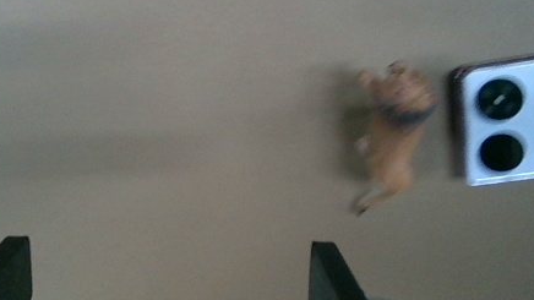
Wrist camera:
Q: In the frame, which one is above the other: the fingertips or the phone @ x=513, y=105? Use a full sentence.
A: The phone @ x=513, y=105 appears above the fingertips in the frame.
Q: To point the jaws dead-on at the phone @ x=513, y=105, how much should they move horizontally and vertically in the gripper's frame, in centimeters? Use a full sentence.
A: For a straight-on approach to the phone @ x=513, y=105, shift the end effector 22.2 centimetres to the right and 3.7 centimetres up.
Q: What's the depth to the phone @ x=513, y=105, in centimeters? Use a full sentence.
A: The z-distance from the camera to the phone @ x=513, y=105 is 31.9 centimetres.
